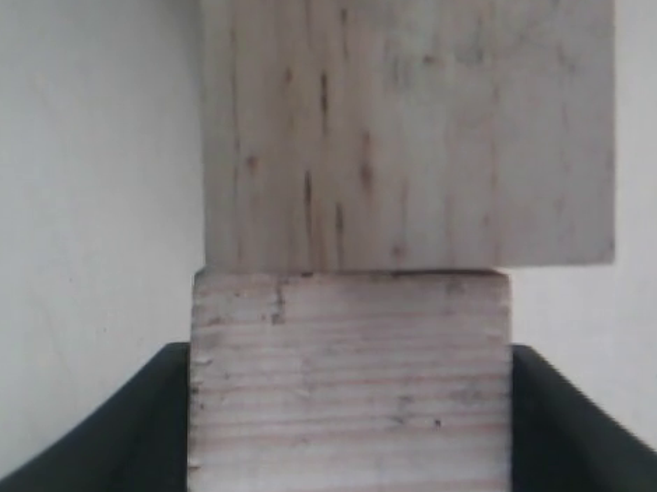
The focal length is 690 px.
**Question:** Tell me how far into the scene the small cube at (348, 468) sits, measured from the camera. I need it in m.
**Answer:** Close to 0.092 metres.

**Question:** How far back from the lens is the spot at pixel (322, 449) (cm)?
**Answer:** Somewhere near 8.5 centimetres.

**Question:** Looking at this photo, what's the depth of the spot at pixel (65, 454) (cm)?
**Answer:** I'd say 8.1 centimetres.

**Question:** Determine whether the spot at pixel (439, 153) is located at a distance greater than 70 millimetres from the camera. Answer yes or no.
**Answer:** yes

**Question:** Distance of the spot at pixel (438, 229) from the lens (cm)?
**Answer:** It's about 8.6 centimetres away.

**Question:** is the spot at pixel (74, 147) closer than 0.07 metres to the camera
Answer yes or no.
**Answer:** no

